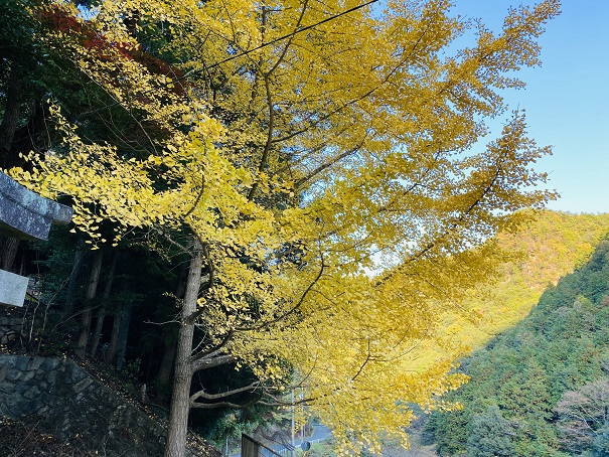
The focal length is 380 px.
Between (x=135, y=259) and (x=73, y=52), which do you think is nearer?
(x=73, y=52)

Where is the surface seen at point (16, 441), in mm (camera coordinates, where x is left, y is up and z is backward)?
(3771, -2789, -4922)

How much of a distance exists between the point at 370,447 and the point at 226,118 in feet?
15.1

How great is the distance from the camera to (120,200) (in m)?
3.08

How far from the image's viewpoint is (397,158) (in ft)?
8.57

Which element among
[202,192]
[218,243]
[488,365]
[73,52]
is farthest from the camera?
[488,365]

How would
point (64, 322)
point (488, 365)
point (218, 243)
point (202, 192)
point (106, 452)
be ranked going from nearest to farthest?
point (202, 192)
point (218, 243)
point (106, 452)
point (64, 322)
point (488, 365)

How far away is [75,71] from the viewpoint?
15.5 ft

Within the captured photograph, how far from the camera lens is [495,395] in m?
23.5

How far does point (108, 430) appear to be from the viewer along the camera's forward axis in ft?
19.9

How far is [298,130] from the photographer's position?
4.80 meters

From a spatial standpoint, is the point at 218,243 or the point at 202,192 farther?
the point at 218,243

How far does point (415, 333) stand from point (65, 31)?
524cm

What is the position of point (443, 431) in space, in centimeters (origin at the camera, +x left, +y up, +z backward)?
(-928, -1355, -2511)

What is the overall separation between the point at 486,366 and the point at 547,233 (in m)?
17.8

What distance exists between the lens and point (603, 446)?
15.4 m

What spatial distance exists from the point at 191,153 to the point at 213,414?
27.3 feet

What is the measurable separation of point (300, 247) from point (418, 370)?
2.58 m

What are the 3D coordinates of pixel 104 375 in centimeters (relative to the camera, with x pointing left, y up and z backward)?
(381, -281, -715)

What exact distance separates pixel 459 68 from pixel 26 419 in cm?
747

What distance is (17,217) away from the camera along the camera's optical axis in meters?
1.84

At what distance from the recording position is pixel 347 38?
128 inches

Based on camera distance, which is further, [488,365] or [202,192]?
[488,365]
